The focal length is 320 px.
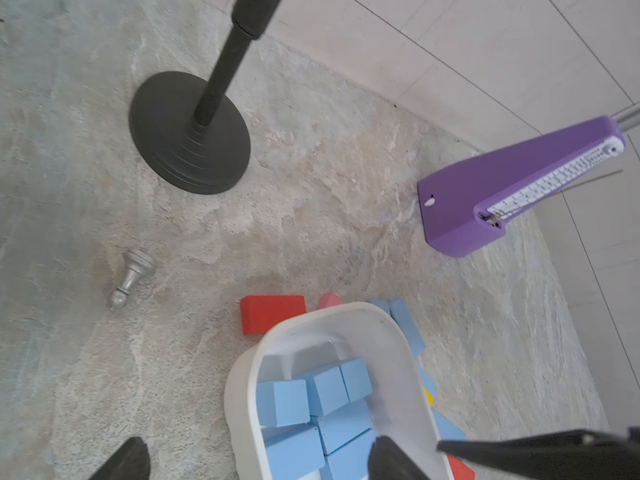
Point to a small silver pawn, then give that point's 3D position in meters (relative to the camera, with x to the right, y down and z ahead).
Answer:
(133, 278), at (-0.128, 0.024, 0.199)

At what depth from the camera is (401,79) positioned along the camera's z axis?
55.3 cm

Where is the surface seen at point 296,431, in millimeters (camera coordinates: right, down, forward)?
(-18, 138, 237)

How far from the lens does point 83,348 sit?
0.17 m

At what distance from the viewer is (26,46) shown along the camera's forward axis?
0.22 metres

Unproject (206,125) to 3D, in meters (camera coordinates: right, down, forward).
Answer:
(-0.101, -0.094, 0.276)

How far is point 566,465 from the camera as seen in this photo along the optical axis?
16.5 cm

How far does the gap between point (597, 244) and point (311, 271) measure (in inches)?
28.05

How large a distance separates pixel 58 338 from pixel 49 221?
0.07 metres

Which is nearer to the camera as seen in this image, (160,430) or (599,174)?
(160,430)

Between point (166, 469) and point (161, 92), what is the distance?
27.3 cm

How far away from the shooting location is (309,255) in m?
0.33

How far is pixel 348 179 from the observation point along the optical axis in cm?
42.0

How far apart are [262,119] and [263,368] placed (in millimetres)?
246

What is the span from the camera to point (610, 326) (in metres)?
0.73

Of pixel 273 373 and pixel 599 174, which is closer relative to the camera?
pixel 273 373

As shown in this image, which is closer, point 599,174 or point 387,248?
point 387,248

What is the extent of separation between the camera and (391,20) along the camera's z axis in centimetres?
46.9
